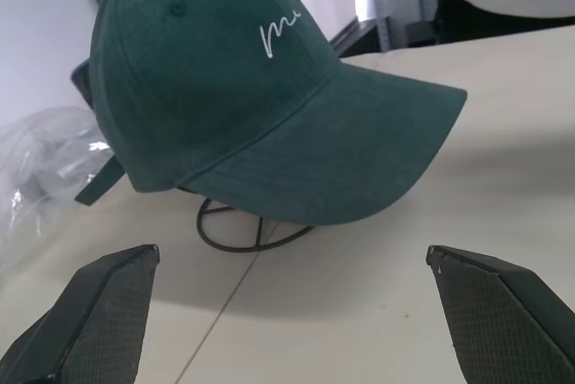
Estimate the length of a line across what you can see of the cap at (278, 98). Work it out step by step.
True span ≈ 23.1 cm
Opposite edges: (91, 58), (446, 134)
Span in pixels = √((446 - 91)² + (134 - 58)²) = 363 px
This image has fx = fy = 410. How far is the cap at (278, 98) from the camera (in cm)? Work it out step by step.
Depth = focal length · true span / span in pixels = 410 · 23.1 / 363 = 26.1 cm
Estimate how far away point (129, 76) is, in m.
0.241
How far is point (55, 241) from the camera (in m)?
0.427
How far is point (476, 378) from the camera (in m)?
0.083
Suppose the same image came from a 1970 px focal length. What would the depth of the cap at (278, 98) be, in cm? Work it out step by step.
Depth = focal length · true span / span in pixels = 1970 · 23.1 / 363 = 125.4 cm
